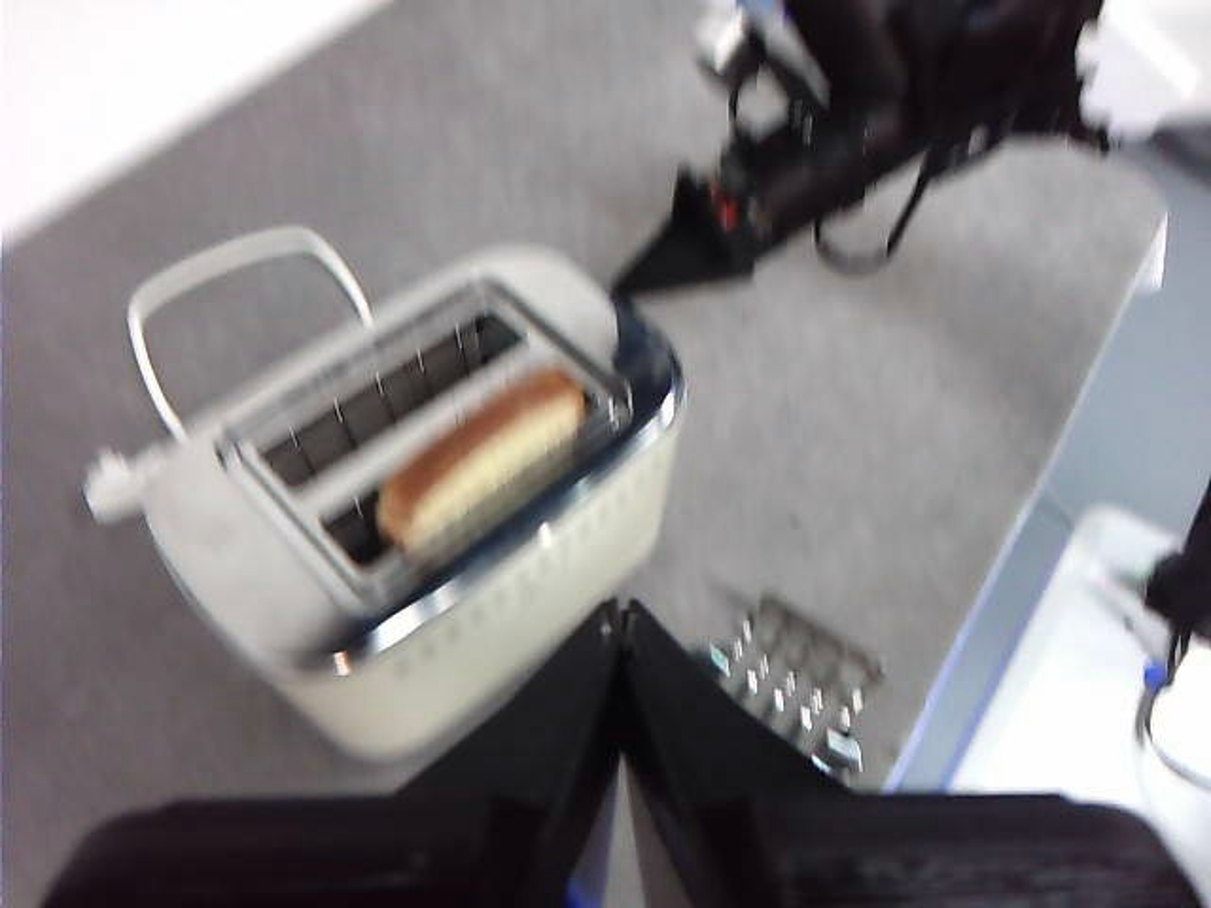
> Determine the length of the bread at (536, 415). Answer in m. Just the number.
0.116
